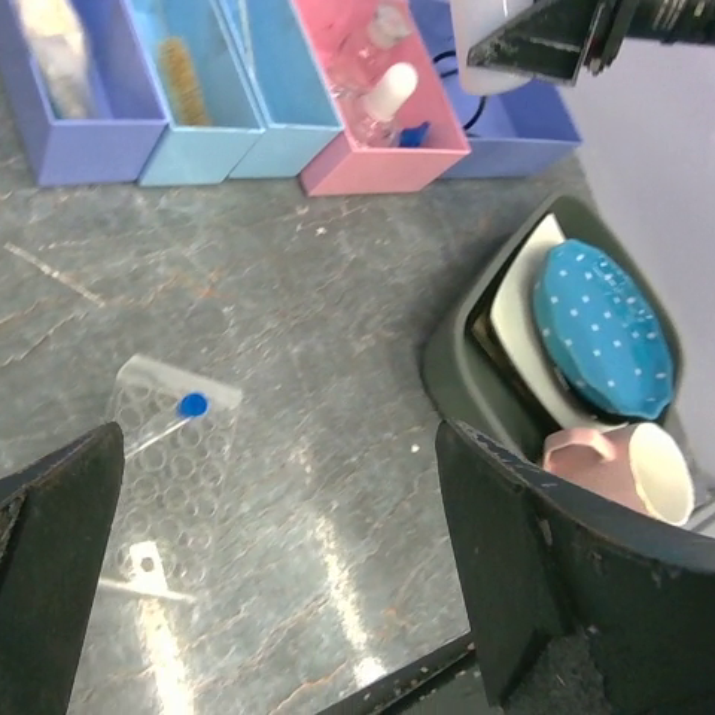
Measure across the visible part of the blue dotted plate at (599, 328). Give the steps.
Real size ≈ 19.3 cm
Edges: (547, 254), (658, 415)
Apparent size = √((658 − 547)² + (415 − 254)²) = 196 px
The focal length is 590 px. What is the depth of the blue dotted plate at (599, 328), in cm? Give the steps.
Depth = focal length × real size ÷ apparent size = 590 × 19.3 ÷ 196 = 58.1 cm
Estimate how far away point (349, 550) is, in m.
0.427
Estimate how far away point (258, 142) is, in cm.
42.9
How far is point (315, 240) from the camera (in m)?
0.504
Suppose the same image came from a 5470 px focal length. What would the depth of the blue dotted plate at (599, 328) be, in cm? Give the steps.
Depth = focal length × real size ÷ apparent size = 5470 × 19.3 ÷ 196 = 538.6 cm
